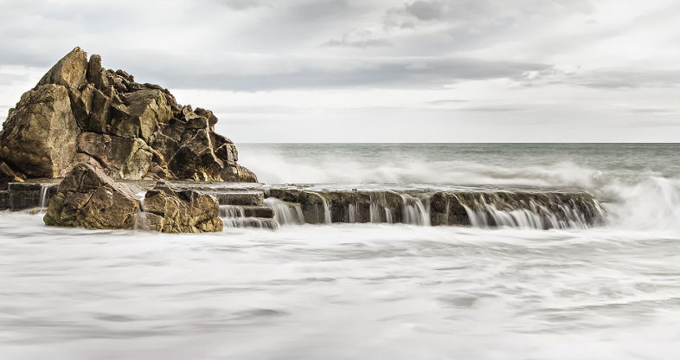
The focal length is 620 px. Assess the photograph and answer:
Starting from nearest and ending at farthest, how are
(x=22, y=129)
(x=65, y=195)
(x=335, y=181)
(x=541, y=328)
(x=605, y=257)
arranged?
(x=541, y=328) < (x=605, y=257) < (x=65, y=195) < (x=22, y=129) < (x=335, y=181)

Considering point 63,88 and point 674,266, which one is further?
point 63,88

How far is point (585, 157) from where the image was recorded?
138 ft

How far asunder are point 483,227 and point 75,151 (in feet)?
25.2

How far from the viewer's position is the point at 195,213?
27.5ft

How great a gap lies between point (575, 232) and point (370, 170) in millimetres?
9040

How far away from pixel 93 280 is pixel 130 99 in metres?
8.51

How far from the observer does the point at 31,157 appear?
36.7ft

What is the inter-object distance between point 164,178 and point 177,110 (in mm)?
2175

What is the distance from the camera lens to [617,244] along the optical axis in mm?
8414

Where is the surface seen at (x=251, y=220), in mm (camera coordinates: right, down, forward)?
(-1291, 586, 9141)

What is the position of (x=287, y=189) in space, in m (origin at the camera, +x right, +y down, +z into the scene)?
(-0.85, 0.16, 10.13)

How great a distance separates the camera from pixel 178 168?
42.7 feet

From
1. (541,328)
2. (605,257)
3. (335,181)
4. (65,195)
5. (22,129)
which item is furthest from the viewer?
(335,181)

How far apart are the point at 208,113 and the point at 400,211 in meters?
6.63

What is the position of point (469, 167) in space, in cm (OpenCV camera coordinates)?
(387, -38, 1836)

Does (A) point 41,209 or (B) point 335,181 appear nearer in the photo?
(A) point 41,209

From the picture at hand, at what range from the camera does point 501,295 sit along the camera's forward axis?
5.03 meters

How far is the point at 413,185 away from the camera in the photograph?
39.9 feet

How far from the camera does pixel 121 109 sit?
41.5ft

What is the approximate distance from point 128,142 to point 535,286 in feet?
30.3

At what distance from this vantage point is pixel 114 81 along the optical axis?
548 inches
